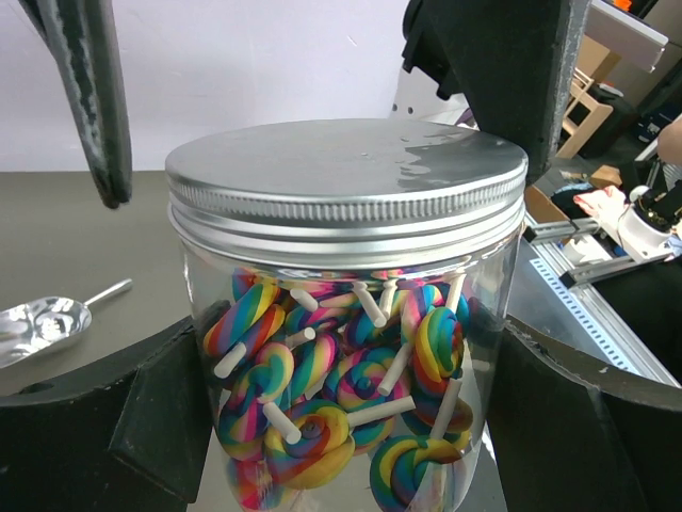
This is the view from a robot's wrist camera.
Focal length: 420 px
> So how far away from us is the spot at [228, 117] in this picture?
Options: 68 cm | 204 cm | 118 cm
68 cm
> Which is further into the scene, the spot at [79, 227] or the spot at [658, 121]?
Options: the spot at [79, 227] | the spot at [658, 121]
the spot at [658, 121]
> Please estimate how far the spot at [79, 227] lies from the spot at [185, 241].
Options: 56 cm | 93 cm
56 cm
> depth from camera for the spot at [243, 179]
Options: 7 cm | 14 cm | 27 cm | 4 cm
7 cm
